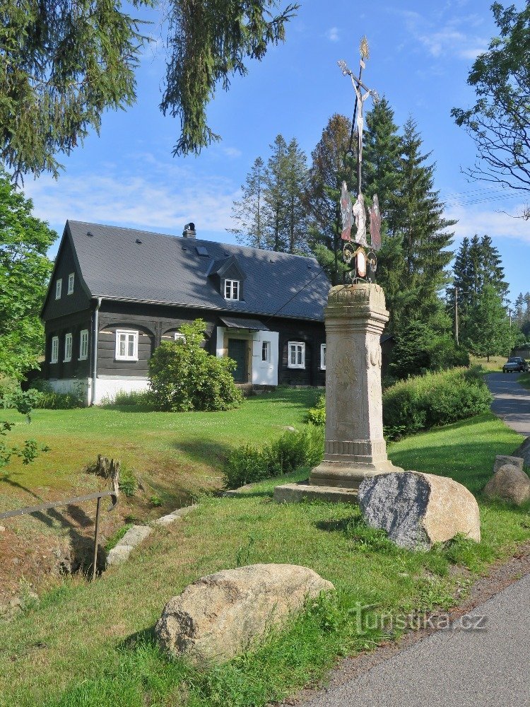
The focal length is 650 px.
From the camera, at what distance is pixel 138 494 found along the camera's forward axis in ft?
38.0

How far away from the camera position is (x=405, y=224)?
3978 centimetres

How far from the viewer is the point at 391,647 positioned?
4.32 metres

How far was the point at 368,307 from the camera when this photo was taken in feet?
28.5

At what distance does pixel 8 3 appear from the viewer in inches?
302

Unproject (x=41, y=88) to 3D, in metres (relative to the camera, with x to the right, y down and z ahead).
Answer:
(-2.85, -3.37, 8.33)

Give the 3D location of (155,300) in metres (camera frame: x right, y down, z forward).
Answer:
(-4.79, -2.34, 28.66)

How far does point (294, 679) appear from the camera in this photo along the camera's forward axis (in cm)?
386

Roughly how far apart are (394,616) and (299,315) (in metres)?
29.1

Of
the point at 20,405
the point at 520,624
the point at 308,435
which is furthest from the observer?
the point at 308,435

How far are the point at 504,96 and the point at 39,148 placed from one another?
20026 mm

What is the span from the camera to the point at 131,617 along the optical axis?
5051 millimetres

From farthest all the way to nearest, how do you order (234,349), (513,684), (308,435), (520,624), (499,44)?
1. (234,349)
2. (499,44)
3. (308,435)
4. (520,624)
5. (513,684)

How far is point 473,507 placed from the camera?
632cm

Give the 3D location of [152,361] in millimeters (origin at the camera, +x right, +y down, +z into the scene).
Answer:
(-4212, 306, 24562)

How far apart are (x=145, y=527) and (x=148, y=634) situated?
489cm

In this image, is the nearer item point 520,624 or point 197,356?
point 520,624

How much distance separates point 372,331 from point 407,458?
13.4ft

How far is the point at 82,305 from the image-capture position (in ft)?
94.5

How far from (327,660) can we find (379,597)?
0.93 metres

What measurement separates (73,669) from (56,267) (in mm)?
30336

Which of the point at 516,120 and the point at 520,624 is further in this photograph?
the point at 516,120

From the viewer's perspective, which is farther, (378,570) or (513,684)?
(378,570)
